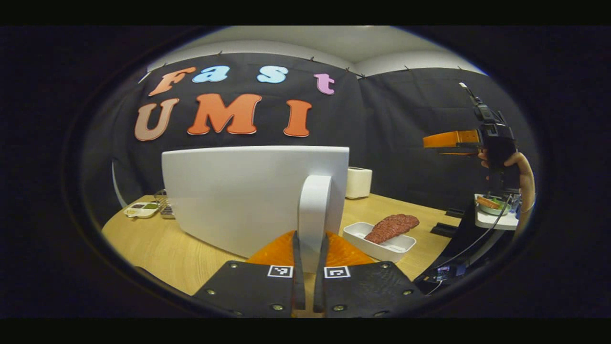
Of the two, the door handle at (312, 210) and the spot at pixel (336, 222), the one nearest the camera is the door handle at (312, 210).
The distance separating the spot at pixel (336, 222) and the door handle at (312, 210) is roughly 49 millimeters.
Measured from the camera, the farther of the spot at pixel (387, 115) and the spot at pixel (246, 221) is the spot at pixel (387, 115).
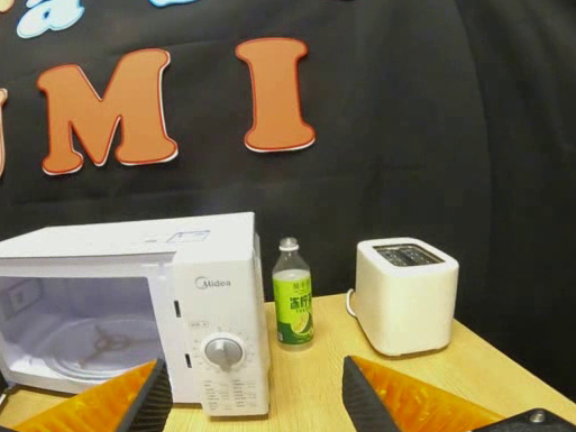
Of the two, the spot at pixel (281, 99) and the spot at pixel (93, 312), the one nearest the camera is the spot at pixel (93, 312).
The distance separating the spot at pixel (252, 80) and the spot at pixel (237, 401) is roughly 753 millimeters.
Measured from the camera, the farther of the spot at pixel (237, 401) and the spot at pixel (252, 80) is the spot at pixel (252, 80).
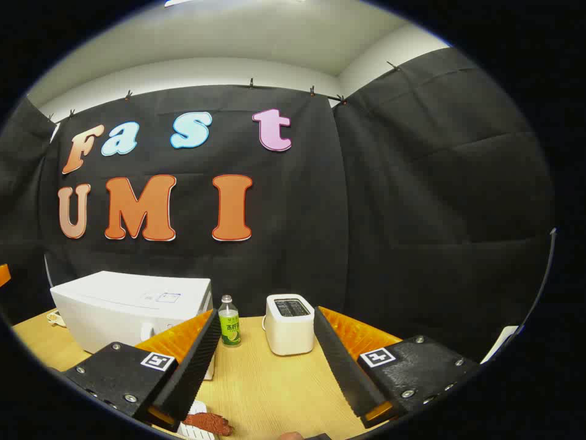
Of the two, the small bottle at (229, 322) and the spot at pixel (195, 228), the one nearest the camera is the small bottle at (229, 322).
The distance separating the small bottle at (229, 322) and the spot at pixel (192, 291) is roughly 154 millimeters.
Measured from the camera, the farther of the spot at pixel (192, 291) and the spot at pixel (386, 102) is the spot at pixel (386, 102).
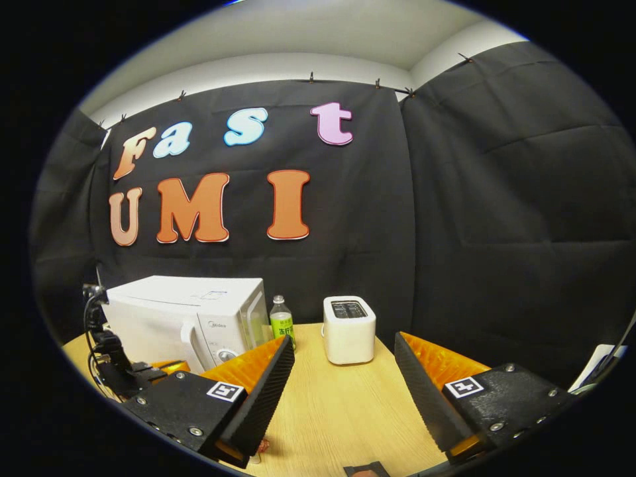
Of the two, the spot at pixel (457, 109) and the green-labelled bottle at (279, 321), the one nearest the camera is the green-labelled bottle at (279, 321).
The distance separating the white toaster at (348, 329) and the green-labelled bottle at (279, 321) is roughly 195 millimeters.
Measured from the camera, the farther of the white toaster at (348, 329) and the spot at pixel (240, 248) is the spot at pixel (240, 248).
